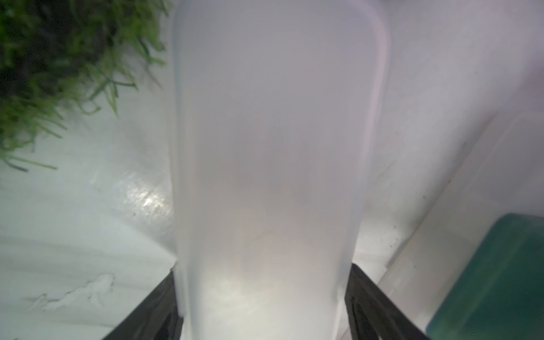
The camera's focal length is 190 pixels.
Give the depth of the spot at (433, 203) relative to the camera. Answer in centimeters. 11.0 cm.
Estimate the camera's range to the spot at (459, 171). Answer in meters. 0.105 m.
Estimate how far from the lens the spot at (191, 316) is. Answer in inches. 4.2 in.
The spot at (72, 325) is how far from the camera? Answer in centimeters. 10.3 cm.
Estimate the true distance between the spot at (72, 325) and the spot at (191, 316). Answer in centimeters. 6.4 cm.
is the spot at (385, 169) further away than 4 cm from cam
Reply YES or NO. YES.
